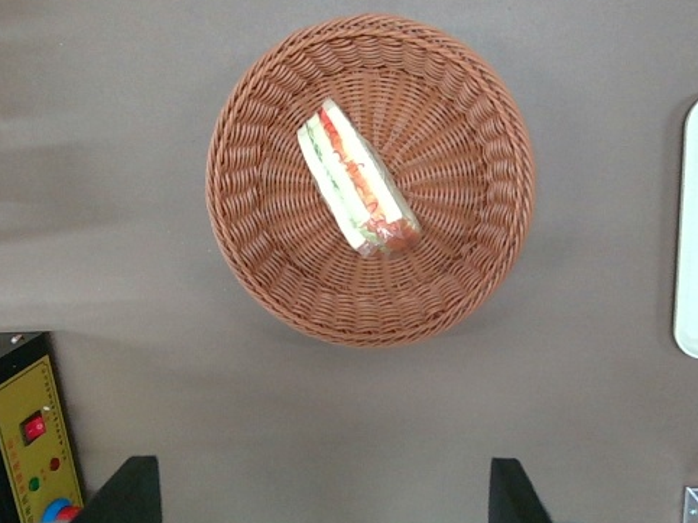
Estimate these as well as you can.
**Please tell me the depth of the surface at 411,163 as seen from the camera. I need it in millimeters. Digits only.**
534

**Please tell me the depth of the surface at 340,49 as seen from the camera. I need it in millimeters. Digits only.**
496

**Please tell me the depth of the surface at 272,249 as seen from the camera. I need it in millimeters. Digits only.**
567

